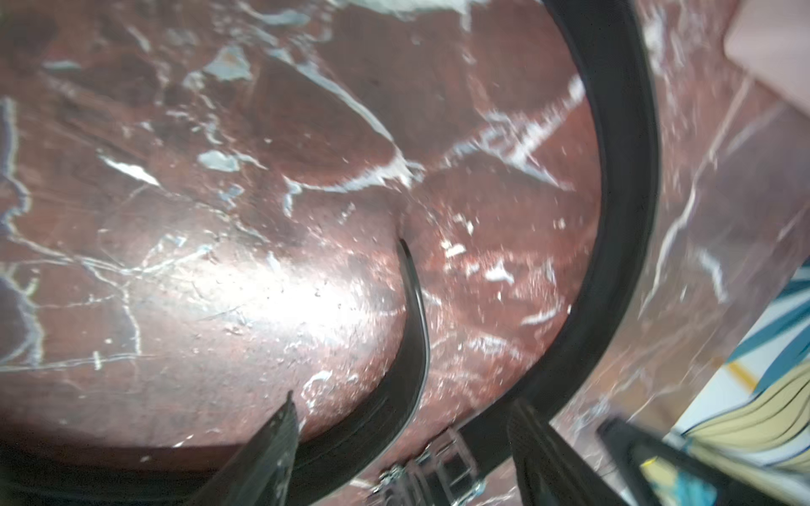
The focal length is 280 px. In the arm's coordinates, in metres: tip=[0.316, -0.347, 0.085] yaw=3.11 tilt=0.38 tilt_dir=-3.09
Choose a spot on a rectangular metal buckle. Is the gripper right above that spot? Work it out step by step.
Rectangular metal buckle: at (437, 480)
Spot straight below the gripper: (357, 299)
Error right in the image ≈ 0.042 m
Error up in the image ≈ -0.144 m
Image right, in the arm's axes = (cos(yaw), sin(yaw)) = (cos(3.11), sin(3.11)) = (-1.000, 0.032)
Image up, in the arm's axes = (-sin(yaw), cos(yaw)) = (-0.032, -1.000)
Move = error right × image right + error up × image up = 0.042 × (-1.000, 0.032) + (-0.144) × (-0.032, -1.000) = (-0.037, 0.145) m
Target = tip + move = (0.316, -0.347) + (-0.037, 0.145) = (0.279, -0.202) m
Distance to move = √((-0.037)² + 0.145²) = 0.150 m
Lined up (within 0.02 m)? 0.150 ≥ 0.02, so no
